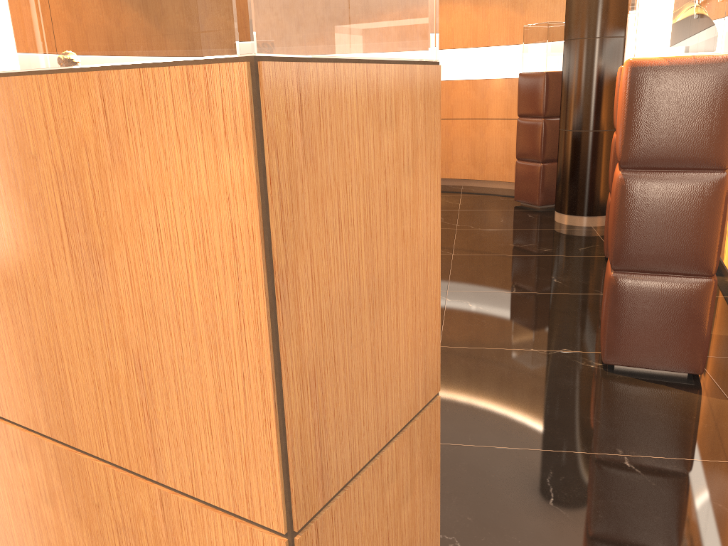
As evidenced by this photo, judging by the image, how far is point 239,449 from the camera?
715 millimetres

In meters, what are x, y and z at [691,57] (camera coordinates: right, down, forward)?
(1.39, -0.92, 2.67)

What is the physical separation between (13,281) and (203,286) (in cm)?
37

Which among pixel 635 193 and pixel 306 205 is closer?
pixel 306 205

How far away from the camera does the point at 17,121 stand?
2.53ft

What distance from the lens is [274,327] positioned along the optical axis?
0.64 metres

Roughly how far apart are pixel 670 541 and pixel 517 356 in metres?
1.45

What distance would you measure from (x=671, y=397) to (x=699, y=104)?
4.30ft

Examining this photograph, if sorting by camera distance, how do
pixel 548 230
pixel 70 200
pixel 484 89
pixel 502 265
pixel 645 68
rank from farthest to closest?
1. pixel 484 89
2. pixel 548 230
3. pixel 502 265
4. pixel 645 68
5. pixel 70 200

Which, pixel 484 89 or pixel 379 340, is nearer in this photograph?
pixel 379 340

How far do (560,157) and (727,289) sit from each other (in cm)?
244

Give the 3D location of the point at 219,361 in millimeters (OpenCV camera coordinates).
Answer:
(-159, 97, 693)

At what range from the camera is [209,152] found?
620 mm

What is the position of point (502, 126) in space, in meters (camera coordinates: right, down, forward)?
(1.85, -1.95, 8.39)

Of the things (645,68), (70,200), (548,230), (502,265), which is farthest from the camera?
(548,230)

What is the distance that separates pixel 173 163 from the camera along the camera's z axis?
2.13 ft

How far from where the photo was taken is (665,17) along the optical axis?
2.69 m

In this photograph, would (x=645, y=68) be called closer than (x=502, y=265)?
Yes

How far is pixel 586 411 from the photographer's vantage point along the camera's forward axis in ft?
9.20

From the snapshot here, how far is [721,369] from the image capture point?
3158 millimetres

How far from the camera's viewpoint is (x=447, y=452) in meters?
2.53

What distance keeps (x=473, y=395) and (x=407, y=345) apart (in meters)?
2.18

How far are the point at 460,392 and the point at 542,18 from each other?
20.3 feet
